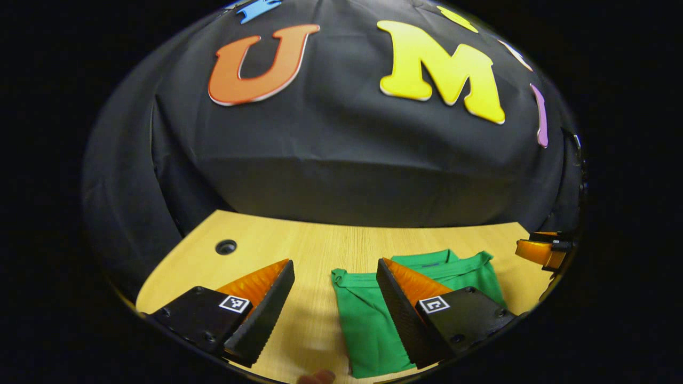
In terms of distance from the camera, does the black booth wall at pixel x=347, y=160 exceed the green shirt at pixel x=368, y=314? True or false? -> True.
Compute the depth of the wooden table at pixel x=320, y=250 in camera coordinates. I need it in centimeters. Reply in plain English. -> That's 32.0 cm.
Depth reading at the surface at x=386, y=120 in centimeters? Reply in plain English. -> 29.2 cm, roughly.
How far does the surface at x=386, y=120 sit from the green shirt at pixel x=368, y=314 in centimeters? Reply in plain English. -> It comes to 37.9 cm.
